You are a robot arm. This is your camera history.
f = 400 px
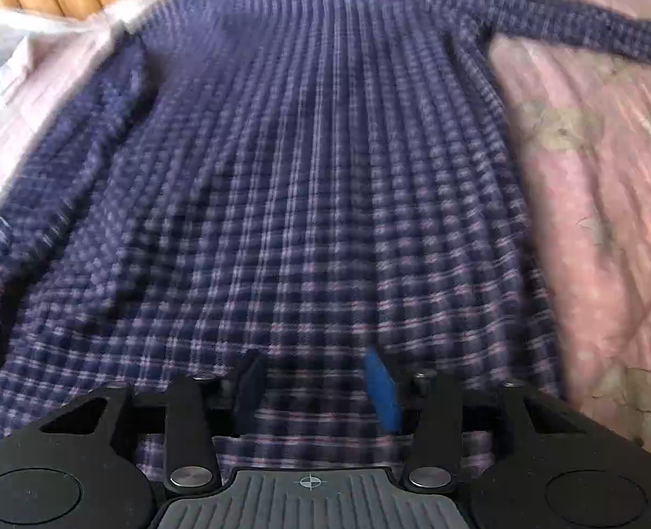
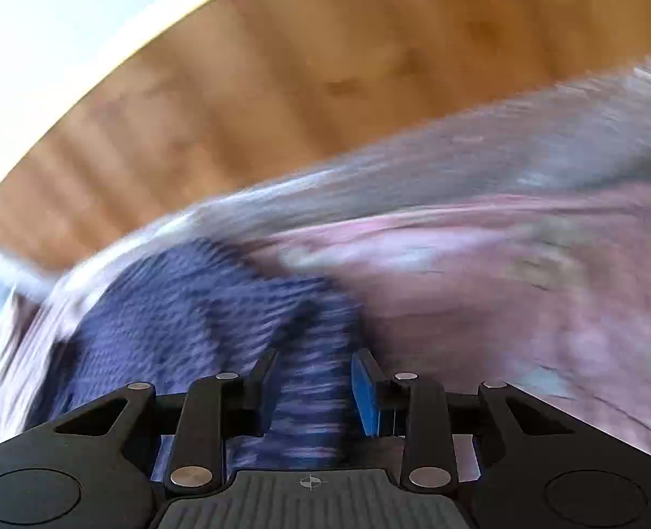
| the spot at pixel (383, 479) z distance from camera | 2 inches |
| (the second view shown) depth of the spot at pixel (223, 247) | 12 inches |
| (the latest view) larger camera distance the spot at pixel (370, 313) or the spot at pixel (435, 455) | The spot at pixel (370, 313) |
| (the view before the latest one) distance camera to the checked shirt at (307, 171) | 8 inches |
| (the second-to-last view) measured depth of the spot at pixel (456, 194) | 7 inches |
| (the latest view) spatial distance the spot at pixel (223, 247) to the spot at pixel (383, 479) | 10 inches |
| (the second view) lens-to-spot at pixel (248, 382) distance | 4 inches |
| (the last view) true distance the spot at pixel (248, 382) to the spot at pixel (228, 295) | 7 inches |
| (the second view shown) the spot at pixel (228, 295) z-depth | 10 inches |
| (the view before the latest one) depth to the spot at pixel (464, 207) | 7 inches |
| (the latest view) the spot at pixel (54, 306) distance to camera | 18 inches |
